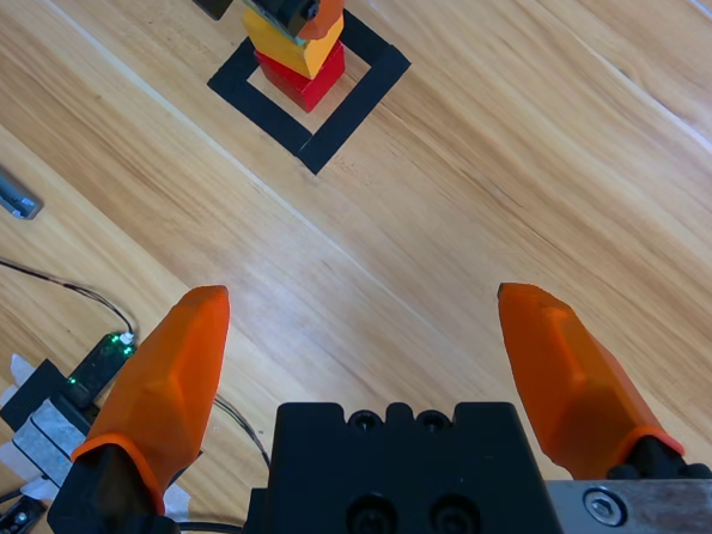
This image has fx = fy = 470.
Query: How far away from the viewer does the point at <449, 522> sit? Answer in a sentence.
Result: Looking through the camera, the point at <449, 522> is about 6.7 centimetres away.
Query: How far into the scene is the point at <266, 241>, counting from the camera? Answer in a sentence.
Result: The depth of the point at <266, 241> is 33.1 centimetres.
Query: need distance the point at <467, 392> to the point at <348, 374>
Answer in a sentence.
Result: Going straight from the point at <467, 392> to the point at <348, 374> covers 8.4 centimetres.
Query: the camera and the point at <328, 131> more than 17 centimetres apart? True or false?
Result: true
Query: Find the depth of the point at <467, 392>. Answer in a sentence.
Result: The estimated depth of the point at <467, 392> from the camera is 33.0 centimetres.
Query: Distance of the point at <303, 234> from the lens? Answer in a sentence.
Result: The camera sees the point at <303, 234> at a depth of 33.1 centimetres.
